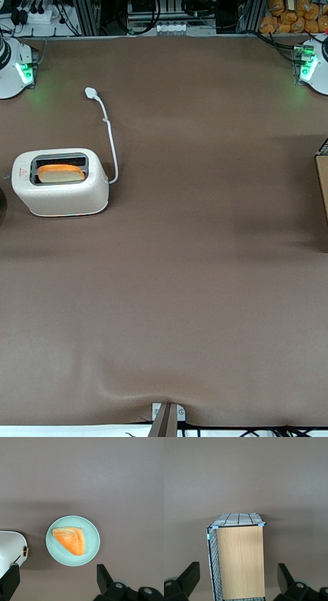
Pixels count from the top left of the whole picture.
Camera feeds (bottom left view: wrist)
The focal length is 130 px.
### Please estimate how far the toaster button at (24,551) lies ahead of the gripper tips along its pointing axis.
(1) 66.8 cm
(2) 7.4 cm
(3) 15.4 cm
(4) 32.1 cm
(4)

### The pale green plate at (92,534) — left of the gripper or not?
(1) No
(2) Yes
(1)

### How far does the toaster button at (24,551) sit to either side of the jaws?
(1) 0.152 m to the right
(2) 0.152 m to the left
(2)

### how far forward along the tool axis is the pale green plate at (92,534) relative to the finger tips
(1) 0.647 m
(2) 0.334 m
(2)

